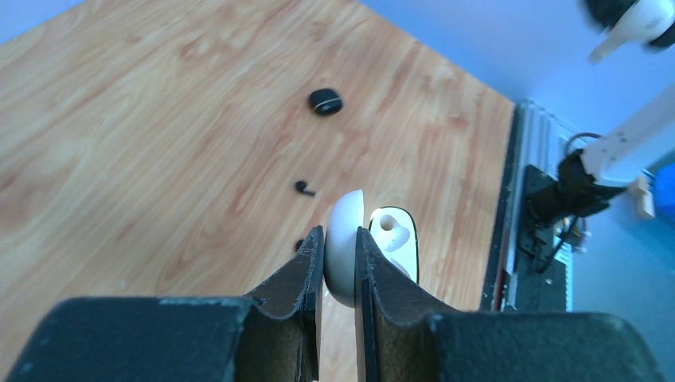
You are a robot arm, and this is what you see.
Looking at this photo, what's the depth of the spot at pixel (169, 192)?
Around 0.407 m
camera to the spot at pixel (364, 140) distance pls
Around 0.556 m
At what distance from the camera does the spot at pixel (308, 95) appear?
Around 0.555 m
